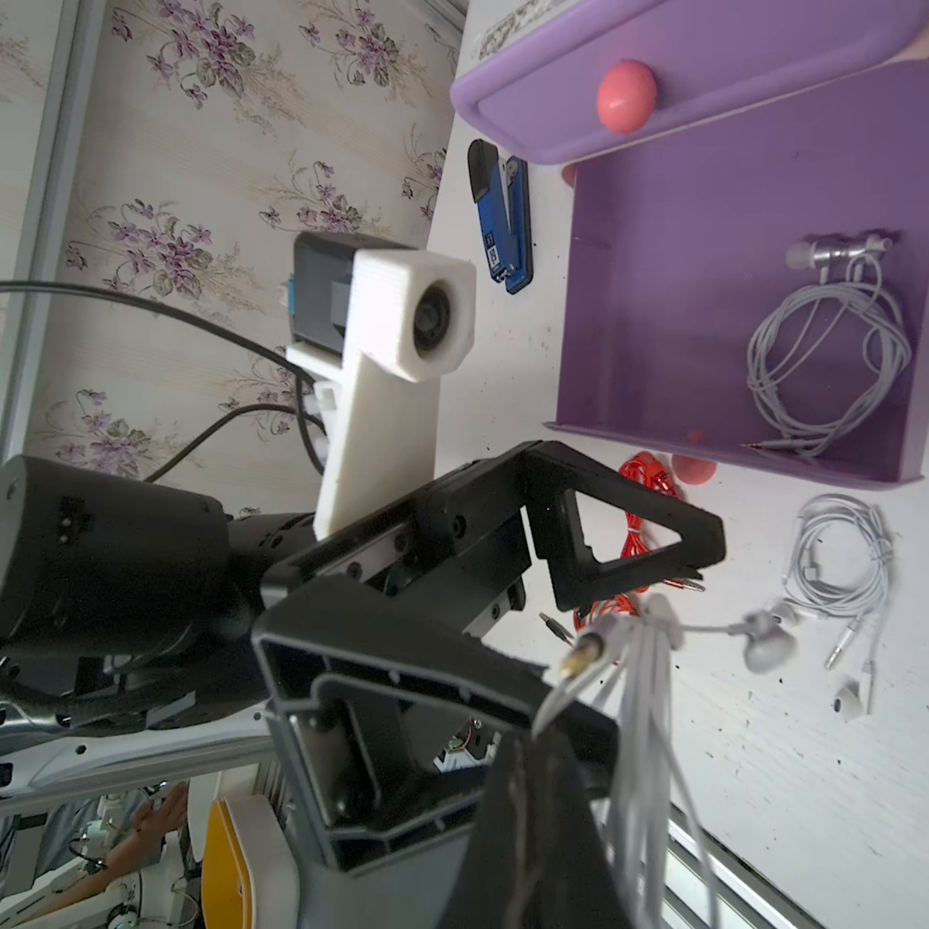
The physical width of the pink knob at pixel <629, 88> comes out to 0.02 metres.
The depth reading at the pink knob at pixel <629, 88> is 0.20 metres.
